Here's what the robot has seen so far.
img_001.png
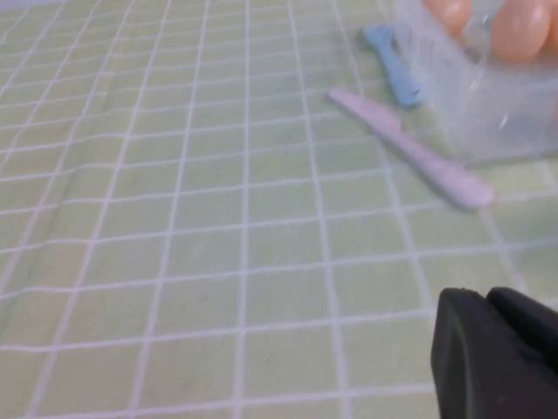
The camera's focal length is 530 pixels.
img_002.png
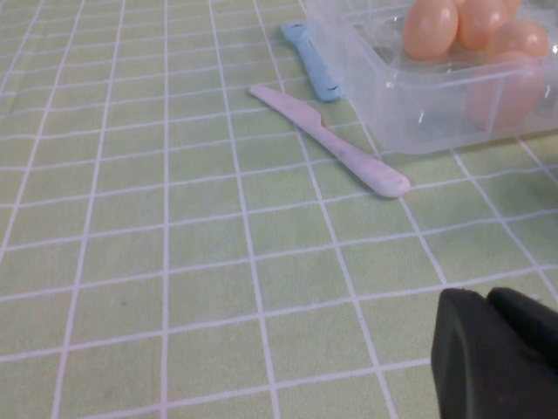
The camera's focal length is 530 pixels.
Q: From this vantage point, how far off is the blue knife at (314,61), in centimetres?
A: 44 centimetres.
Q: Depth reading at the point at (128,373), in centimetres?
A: 25 centimetres.
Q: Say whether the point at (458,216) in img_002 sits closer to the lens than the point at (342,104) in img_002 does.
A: Yes.
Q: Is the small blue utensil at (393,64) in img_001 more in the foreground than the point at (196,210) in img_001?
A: No.
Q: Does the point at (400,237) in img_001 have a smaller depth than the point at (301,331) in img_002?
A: No.
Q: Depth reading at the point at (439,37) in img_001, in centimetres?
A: 34 centimetres.
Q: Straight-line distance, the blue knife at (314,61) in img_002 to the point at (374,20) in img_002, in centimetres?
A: 10 centimetres.
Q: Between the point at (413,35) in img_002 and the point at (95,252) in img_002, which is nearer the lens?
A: The point at (95,252) in img_002.
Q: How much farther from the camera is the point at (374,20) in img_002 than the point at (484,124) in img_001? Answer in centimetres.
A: 17 centimetres.
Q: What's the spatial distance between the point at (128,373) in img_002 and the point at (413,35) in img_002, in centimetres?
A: 33 centimetres.
